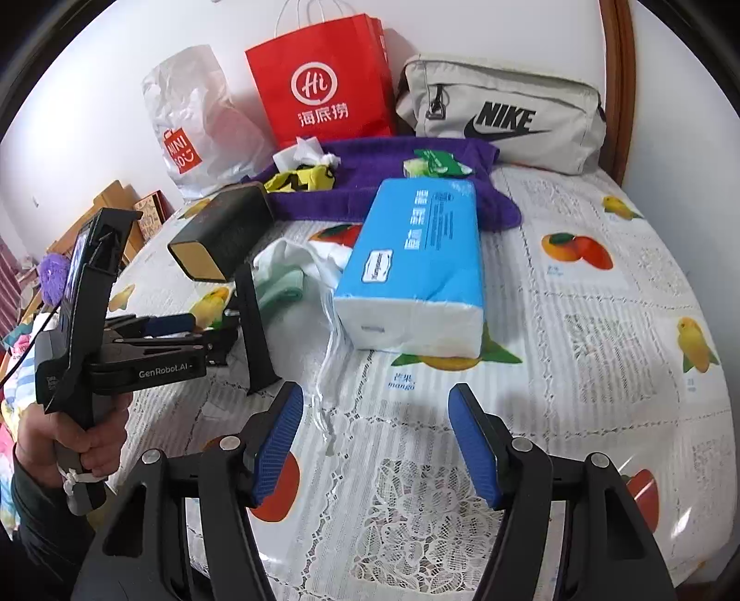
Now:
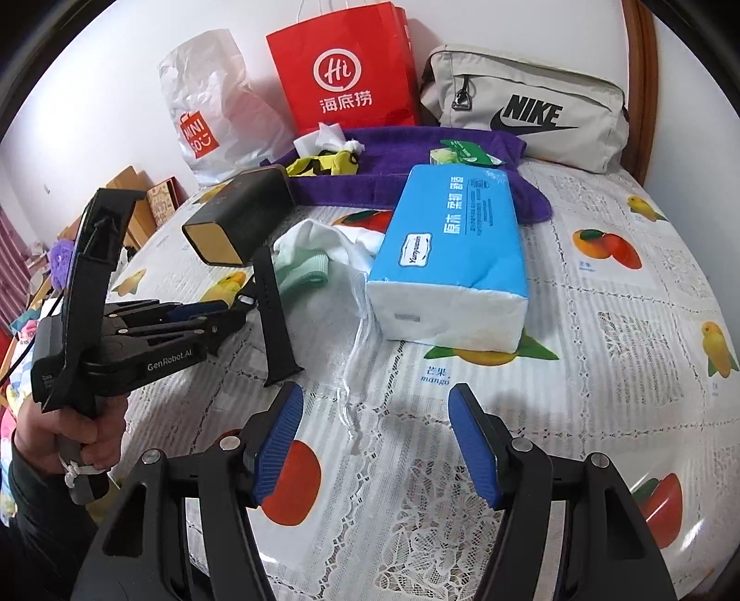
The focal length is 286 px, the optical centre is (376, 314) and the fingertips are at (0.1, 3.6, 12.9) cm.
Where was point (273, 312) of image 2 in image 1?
[253, 325]
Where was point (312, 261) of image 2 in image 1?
[289, 276]
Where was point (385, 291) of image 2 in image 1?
[350, 306]
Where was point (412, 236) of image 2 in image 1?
[375, 253]
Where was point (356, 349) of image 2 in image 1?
[328, 359]
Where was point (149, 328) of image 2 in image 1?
[142, 339]
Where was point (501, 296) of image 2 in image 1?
[456, 307]
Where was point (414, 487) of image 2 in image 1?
[383, 485]
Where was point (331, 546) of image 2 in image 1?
[310, 540]
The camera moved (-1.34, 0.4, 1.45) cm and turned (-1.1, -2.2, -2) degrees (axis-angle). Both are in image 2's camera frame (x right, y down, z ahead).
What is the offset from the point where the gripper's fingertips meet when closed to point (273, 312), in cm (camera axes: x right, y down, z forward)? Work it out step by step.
Same point in image 1: (253, 325)
Lens distortion: small
With the camera's turn undone = (253, 325) rotated by (1.1, 2.2, 2) degrees = (266, 315)
Shift in x = 266 − 273 = -7 px, too small to triangulate
Depth ≈ 20.8 cm
Right of the camera ≈ -7.8 cm
Down from the camera ≈ -0.2 cm
From the fingertips = (right, down, depth) − fingertips = (-7.8, -0.2, 20.8) − (0.1, 3.6, 12.9) = (-7.9, -3.8, 7.9) cm
Is that point where the fingertips would close? no
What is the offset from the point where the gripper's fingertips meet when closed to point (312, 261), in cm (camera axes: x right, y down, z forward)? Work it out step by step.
Same point in image 1: (289, 276)
Lens distortion: too large to triangulate
Depth ≈ 21.9 cm
Right of the camera ≈ -5.0 cm
Down from the camera ≈ -4.2 cm
From the fingertips = (right, down, depth) − fingertips = (-5.0, -4.2, 21.9) − (0.1, 3.6, 12.9) = (-5.1, -7.8, 9.0) cm
Is that point where the fingertips would close? no
